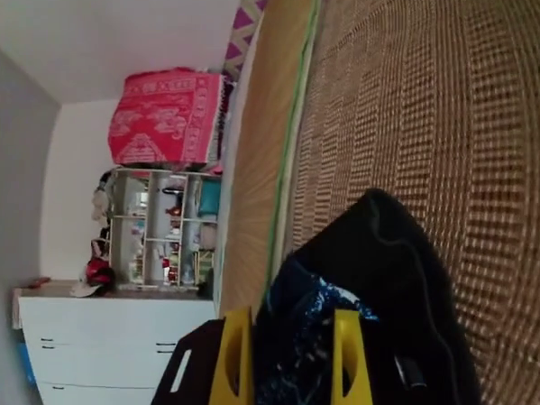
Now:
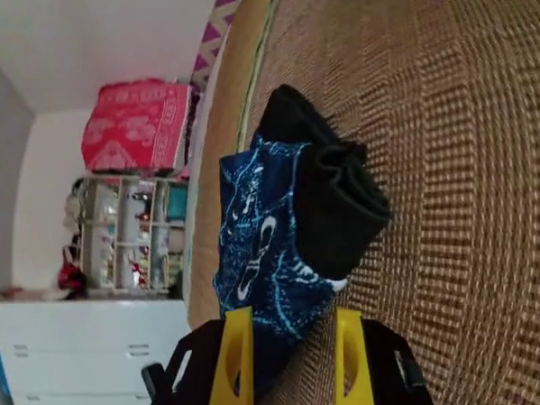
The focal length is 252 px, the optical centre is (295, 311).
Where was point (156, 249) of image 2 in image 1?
[187, 245]
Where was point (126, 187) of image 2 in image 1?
[156, 180]
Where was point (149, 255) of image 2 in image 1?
[179, 251]
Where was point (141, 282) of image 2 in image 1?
[171, 278]
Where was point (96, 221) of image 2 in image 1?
[125, 214]
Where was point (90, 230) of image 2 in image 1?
[119, 223]
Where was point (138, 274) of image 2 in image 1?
[168, 270]
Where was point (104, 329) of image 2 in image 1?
[131, 327]
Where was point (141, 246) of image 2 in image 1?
[172, 242]
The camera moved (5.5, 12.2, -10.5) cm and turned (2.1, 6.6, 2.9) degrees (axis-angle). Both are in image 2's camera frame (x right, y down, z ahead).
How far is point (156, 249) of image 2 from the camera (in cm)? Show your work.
Match in image 1: (187, 245)
Lens distortion: too large to triangulate
Estimated depth ≈ 232.6 cm
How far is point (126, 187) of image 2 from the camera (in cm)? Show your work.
Match in image 1: (156, 180)
Lens distortion: too large to triangulate
Estimated depth ≈ 201.5 cm
